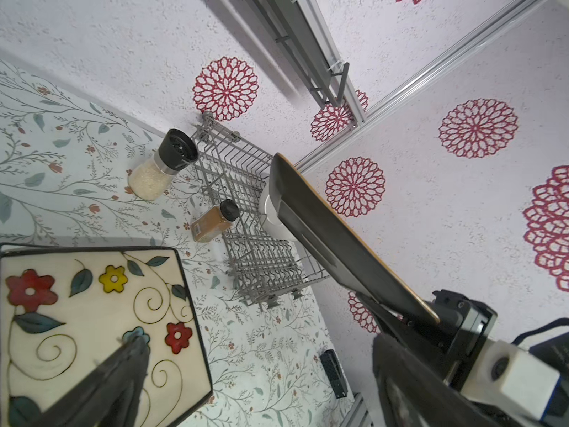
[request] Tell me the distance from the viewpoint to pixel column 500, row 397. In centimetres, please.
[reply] 16.7
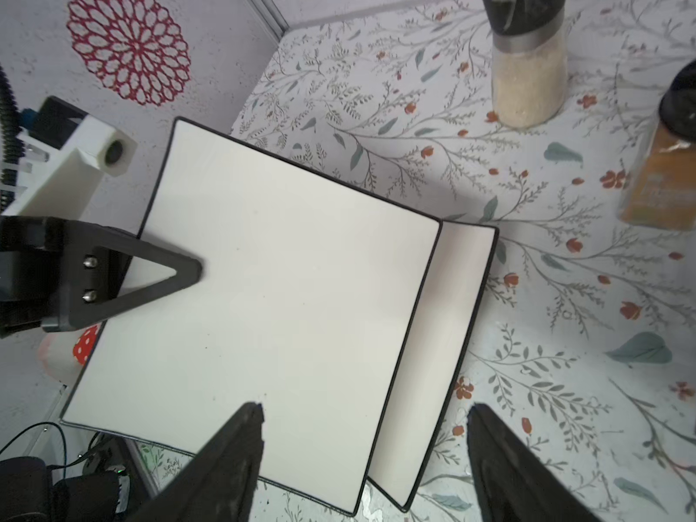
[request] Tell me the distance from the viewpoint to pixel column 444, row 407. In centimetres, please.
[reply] 22.8
